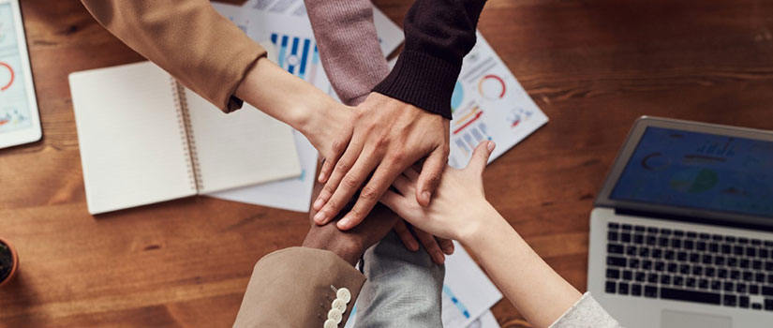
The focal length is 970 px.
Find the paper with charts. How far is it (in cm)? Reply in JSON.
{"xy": [489, 107], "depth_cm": 135.2}
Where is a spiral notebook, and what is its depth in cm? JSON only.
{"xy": [169, 141], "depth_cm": 132.2}
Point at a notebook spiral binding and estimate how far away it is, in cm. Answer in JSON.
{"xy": [186, 134], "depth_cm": 132.7}
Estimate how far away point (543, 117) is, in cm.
134.4
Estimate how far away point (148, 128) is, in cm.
132.1
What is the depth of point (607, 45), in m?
1.364
